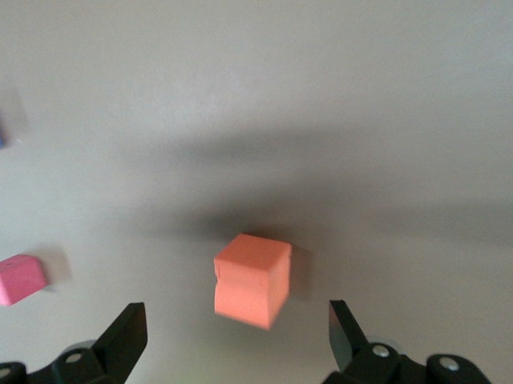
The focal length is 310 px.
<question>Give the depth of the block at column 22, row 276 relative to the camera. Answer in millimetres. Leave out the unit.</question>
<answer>423</answer>
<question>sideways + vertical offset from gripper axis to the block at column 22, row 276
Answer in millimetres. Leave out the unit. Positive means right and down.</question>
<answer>(-312, 85)</answer>
